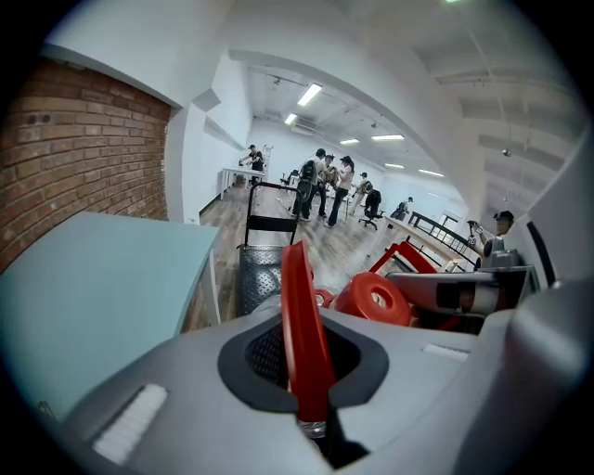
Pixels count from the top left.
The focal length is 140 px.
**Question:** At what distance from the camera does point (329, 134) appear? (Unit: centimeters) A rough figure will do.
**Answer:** 523cm.

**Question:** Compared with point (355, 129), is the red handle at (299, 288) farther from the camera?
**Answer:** No.

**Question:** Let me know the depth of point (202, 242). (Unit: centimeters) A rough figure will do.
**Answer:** 37cm.

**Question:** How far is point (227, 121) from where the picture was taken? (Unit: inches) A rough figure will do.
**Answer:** 78in.

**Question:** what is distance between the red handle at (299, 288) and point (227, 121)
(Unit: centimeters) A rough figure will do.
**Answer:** 312cm.

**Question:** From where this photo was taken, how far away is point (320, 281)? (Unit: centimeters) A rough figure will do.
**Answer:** 145cm.

